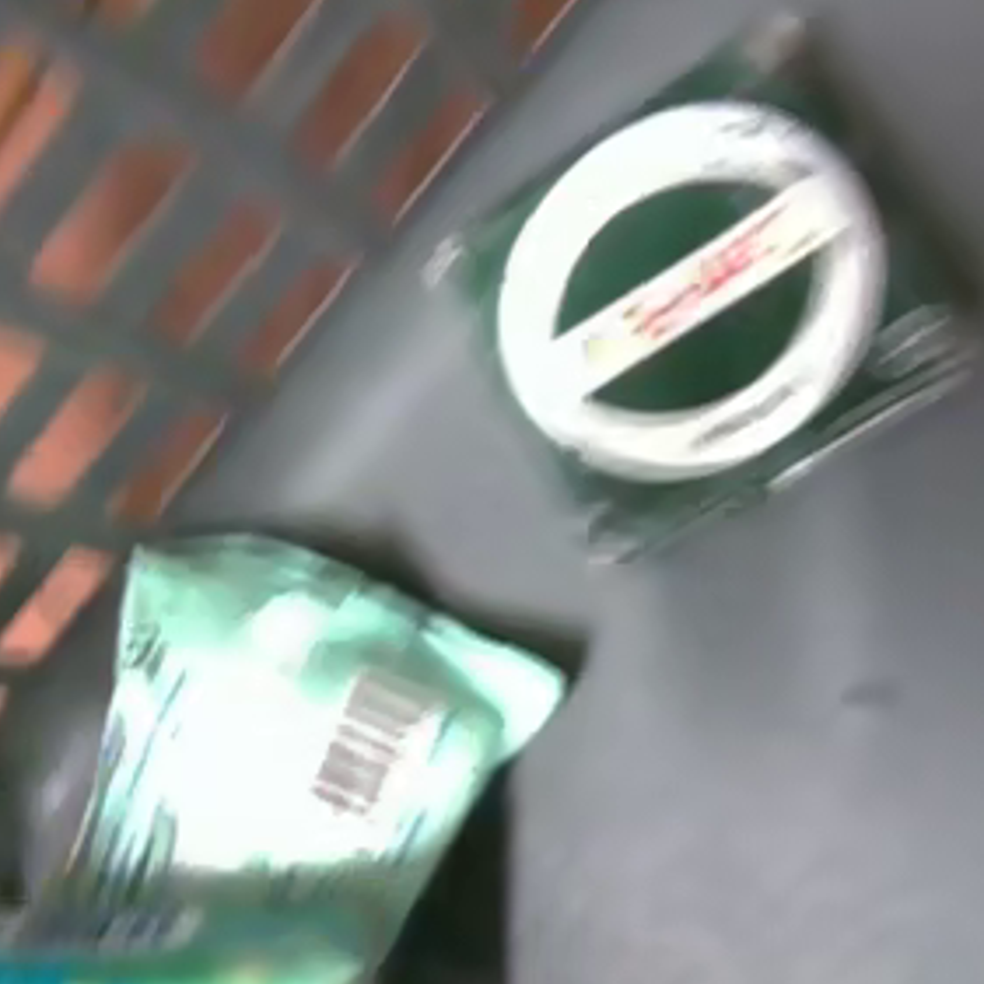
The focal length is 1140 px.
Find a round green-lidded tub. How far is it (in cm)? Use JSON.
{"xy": [705, 264], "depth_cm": 17.5}
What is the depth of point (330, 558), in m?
0.221
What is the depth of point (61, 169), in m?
0.146
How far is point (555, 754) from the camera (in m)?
0.207
